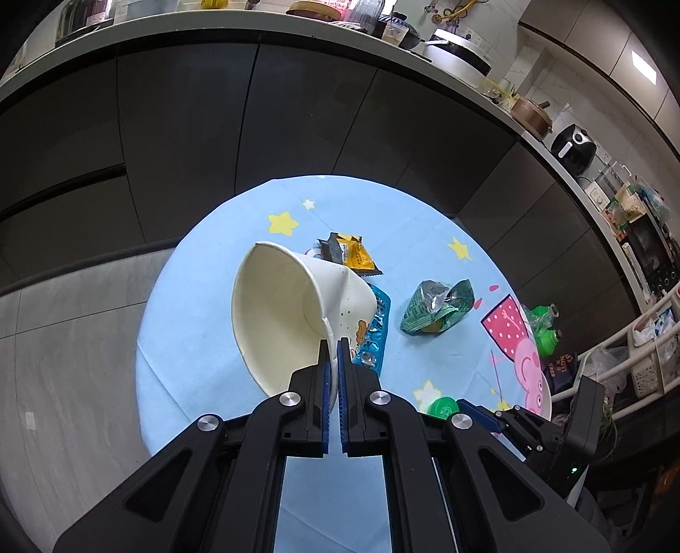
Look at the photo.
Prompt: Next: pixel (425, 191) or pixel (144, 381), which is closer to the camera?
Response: pixel (144, 381)

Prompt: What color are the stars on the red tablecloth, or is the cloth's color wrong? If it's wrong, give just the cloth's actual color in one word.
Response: Blue

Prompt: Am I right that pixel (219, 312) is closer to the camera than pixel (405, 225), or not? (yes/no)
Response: yes

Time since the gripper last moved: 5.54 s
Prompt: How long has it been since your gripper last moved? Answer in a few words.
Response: 5.54 seconds

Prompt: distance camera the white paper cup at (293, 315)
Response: 13.9 cm

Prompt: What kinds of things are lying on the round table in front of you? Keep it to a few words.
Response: Paper cup, snack wrappers, green cap

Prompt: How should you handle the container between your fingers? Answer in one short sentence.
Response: Grip its rim gently so that the thin wall doesn't crumple.

